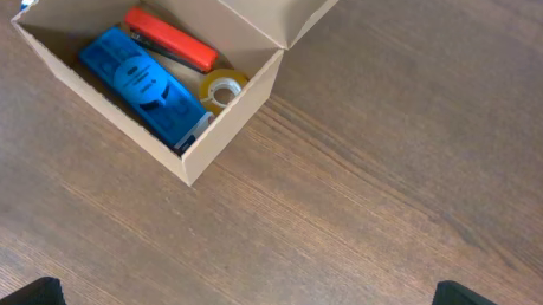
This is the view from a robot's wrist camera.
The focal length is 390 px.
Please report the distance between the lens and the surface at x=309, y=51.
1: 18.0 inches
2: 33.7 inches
1
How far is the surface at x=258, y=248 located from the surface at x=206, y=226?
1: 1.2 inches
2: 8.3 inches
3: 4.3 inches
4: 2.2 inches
4
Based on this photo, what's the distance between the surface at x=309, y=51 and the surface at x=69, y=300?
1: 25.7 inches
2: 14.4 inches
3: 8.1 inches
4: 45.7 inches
2
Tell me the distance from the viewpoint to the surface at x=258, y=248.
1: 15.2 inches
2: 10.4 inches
1
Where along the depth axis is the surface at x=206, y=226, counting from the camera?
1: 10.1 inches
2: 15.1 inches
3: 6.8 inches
2
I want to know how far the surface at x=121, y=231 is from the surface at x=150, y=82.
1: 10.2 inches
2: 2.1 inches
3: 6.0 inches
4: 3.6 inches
3
